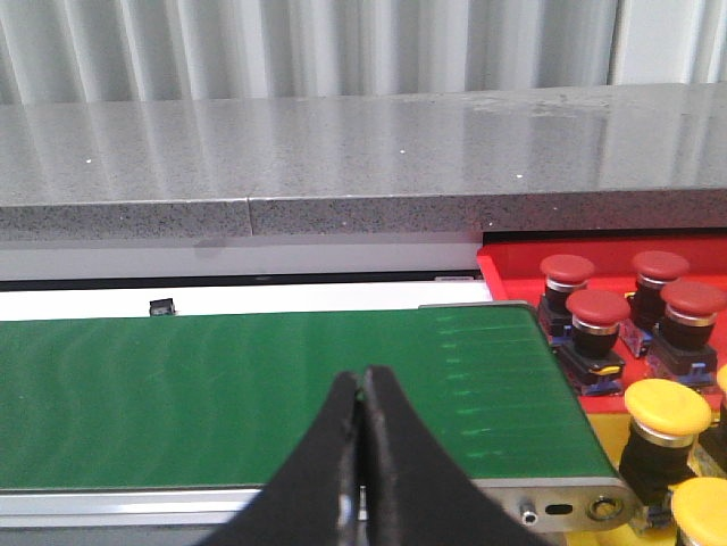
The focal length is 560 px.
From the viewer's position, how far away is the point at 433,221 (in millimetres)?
523

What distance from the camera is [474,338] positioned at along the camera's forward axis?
343mm

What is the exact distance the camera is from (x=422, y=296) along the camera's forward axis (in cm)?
53.2

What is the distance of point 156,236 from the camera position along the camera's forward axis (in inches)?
21.45

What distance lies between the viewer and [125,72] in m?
0.982

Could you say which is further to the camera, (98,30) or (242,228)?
(98,30)

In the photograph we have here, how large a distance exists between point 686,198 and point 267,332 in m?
0.391

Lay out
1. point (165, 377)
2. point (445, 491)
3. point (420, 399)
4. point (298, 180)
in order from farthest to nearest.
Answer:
point (298, 180)
point (165, 377)
point (420, 399)
point (445, 491)

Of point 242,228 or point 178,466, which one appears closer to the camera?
point 178,466

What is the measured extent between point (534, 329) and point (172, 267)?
379 millimetres

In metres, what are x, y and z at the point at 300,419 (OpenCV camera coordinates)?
(-0.030, 0.081, 0.286)

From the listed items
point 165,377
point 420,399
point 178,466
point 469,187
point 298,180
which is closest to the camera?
point 178,466

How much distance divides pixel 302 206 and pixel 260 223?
45 mm

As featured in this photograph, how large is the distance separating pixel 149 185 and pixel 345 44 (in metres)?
0.515

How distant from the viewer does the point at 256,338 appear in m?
0.354

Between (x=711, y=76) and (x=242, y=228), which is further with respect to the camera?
(x=711, y=76)

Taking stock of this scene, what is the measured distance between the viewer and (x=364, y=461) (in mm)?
92

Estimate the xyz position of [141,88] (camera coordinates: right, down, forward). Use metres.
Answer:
(-0.387, -0.304, 1.000)

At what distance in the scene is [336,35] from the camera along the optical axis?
3.076 feet

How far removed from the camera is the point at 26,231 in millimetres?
550

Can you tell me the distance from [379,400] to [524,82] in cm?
98.2

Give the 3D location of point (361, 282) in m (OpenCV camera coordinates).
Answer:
(0.002, 0.023, 0.568)

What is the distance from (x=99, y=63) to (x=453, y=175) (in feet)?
2.396
